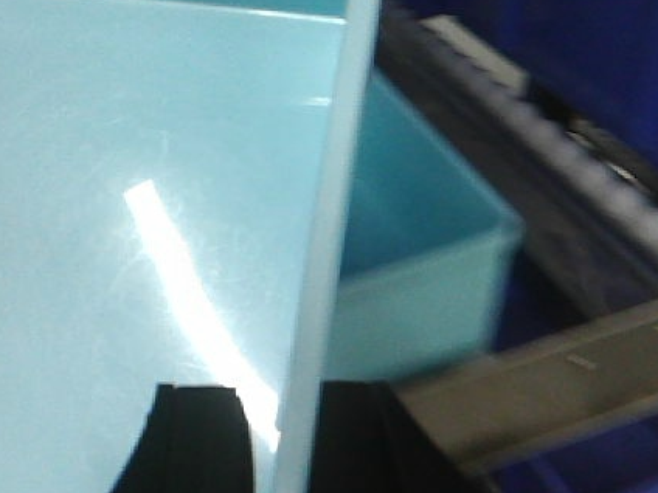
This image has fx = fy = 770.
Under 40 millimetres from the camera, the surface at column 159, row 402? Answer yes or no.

No.

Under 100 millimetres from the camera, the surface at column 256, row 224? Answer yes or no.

No.

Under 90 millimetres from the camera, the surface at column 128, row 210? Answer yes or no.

No.

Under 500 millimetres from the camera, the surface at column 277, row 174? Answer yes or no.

Yes.

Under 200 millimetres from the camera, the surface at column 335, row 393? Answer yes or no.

Yes.

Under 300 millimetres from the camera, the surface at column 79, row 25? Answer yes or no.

Yes.

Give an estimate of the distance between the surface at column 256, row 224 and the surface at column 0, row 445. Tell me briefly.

They're about 83 millimetres apart.

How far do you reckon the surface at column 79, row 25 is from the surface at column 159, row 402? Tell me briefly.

I get 155 millimetres.

